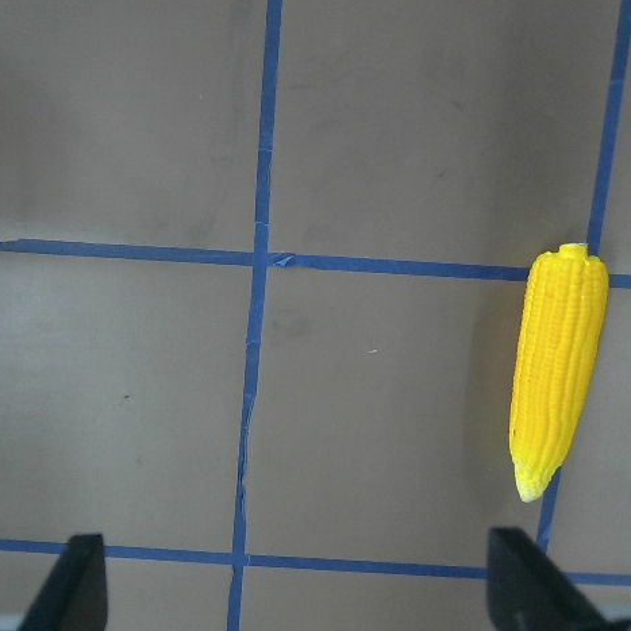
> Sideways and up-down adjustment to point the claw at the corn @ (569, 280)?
right 8 in, up 2 in
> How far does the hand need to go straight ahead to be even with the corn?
approx. 10 in
